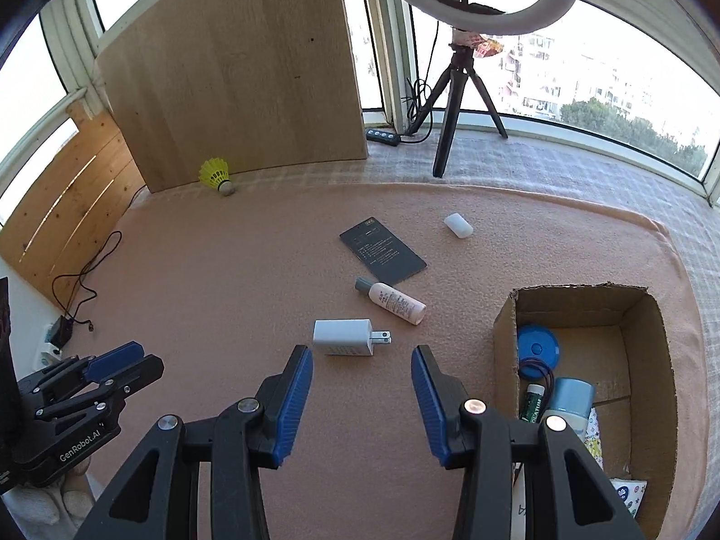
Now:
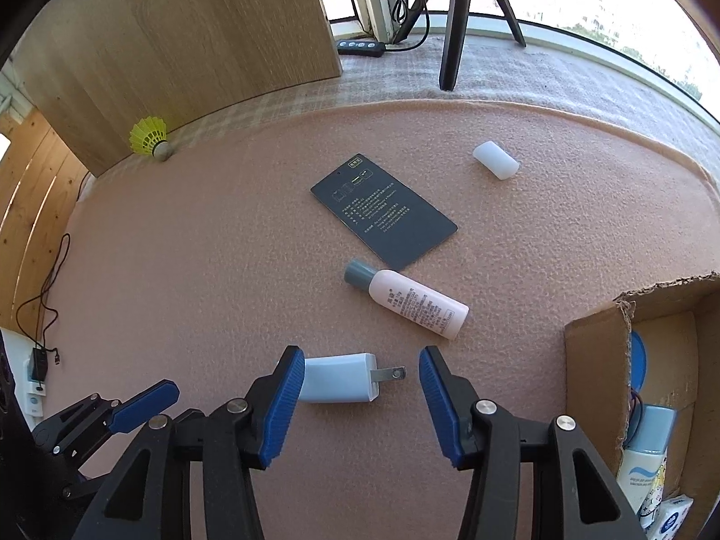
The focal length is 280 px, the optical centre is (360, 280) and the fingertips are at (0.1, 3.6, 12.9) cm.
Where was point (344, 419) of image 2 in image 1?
[344, 369]
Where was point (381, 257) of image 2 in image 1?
[378, 278]
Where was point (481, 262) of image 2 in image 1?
[439, 285]
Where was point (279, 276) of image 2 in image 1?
[311, 283]
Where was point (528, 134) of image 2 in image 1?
[487, 208]
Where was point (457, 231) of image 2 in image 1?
[426, 267]
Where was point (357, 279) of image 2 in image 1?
[362, 287]
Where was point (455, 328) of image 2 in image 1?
[416, 314]
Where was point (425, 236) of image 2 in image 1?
[406, 268]
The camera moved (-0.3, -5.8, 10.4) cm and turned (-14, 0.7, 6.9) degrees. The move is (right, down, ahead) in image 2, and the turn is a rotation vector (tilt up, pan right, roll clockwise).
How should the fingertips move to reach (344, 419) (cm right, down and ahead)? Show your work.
Same point in image 1: (344, 369)
Lens distortion: small
Corrected for the turn = (344, 369) rotated by (14, -0.7, -6.9) degrees = (348, 299)
Disparity in y = 299 − 419 = -120 px
Pixels from centre = 299 − 280 = 19 px
Depth = (focal length × move down − pixels from centre × move ahead) / disparity = (280 × (-5.8) − 19 × 10.4) / (-120) = (-1624 − 197.6) / (-120) = -1821.6 / (-120) = 15.2 cm
Right of the camera ≈ -0.9 cm
Down from the camera ≈ 8.3 cm
Offset = (right, down, depth) − fingertips = (-0.9, 8.3, 15.2) − (0.1, 3.6, 12.9) = (-1.0, 4.7, 2.3) cm
Between the fingers? no
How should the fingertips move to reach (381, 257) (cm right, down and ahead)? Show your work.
Same point in image 1: (378, 278)
Lens distortion: small
Corrected for the turn = (378, 278) rotated by (14, -0.7, -6.9) degrees = (370, 206)
Disparity in y = 206 − 257 = -51 px
Pixels from centre = 206 − 280 = -74 px
Depth = (focal length × move down − pixels from centre × move ahead) / disparity = (280 × (-5.8) − (-74) × 10.4) / (-51) = (-1624 − (-769.6)) / (-51) = -854.4 / (-51) = 16.8 cm
Right of the camera = (x − centre x) × depth / focal length = (381 − 360) × 16.8 / 280 = 1.3 cm
Down from the camera = (y − centre y) × depth / focal length = (257 − 280) × 16.8 / 280 = -1.4 cm
Offset = (right, down, depth) − fingertips = (1.3, -1.4, 16.8) − (0.1, 3.6, 12.9) = (1.2, -5.0, 3.9) cm
Between the fingers? no
